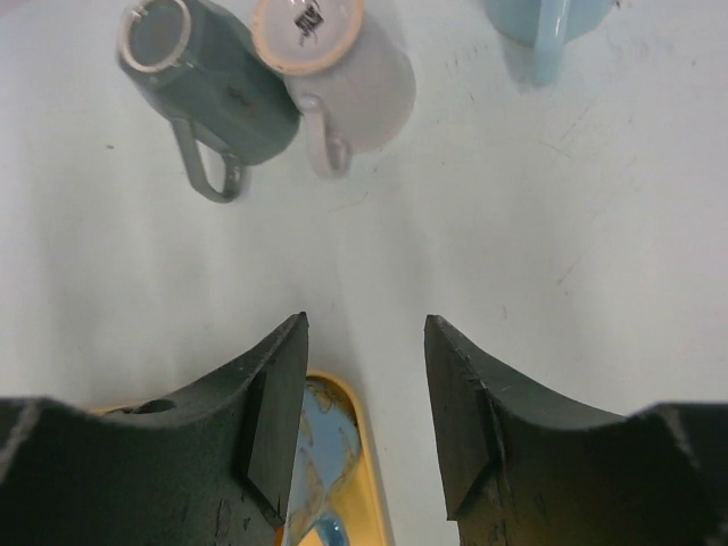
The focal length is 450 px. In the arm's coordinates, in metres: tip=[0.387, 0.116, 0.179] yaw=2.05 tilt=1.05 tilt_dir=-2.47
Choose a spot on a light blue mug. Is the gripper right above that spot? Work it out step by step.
Light blue mug: at (539, 23)
Where the gripper would land: (442, 330)
Gap right in the picture ≈ 0.069 m
Gap up in the picture ≈ 0.165 m
Picture right, in the arm's axes = (cos(yaw), sin(yaw)) = (cos(2.05), sin(2.05)) = (-0.461, 0.887)
Picture up, in the arm's axes = (-sin(yaw), cos(yaw)) = (-0.887, -0.461)
Move = gap right × picture right + gap up × picture up = 0.069 × (-0.461, 0.887) + 0.165 × (-0.887, -0.461) = (-0.178, -0.015) m
New position = tip + move = (0.387, 0.116) + (-0.178, -0.015) = (0.209, 0.101) m
Distance to move = √((-0.178)² + (-0.015)²) = 0.179 m
Lined up (within 0.02 m)? 0.179 ≥ 0.02, so no
